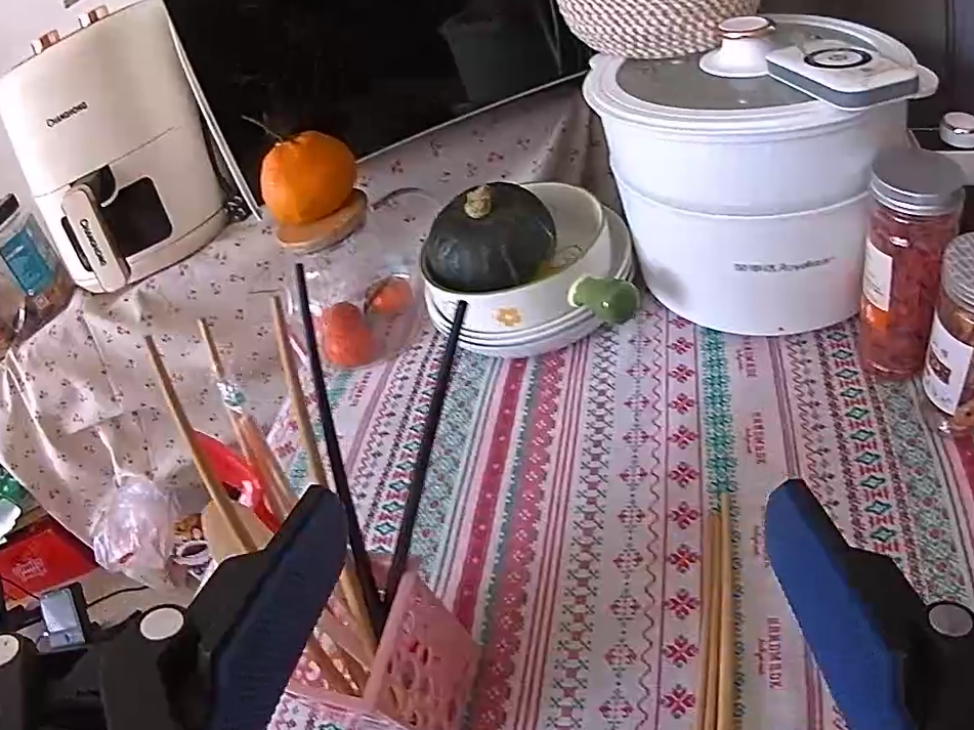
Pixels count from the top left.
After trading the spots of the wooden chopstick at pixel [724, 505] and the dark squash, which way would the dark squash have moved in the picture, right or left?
Right
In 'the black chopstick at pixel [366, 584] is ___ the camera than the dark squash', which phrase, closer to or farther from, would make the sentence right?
Closer to
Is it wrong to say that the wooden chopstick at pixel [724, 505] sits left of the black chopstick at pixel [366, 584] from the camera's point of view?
Yes
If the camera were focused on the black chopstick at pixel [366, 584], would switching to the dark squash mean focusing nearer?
No
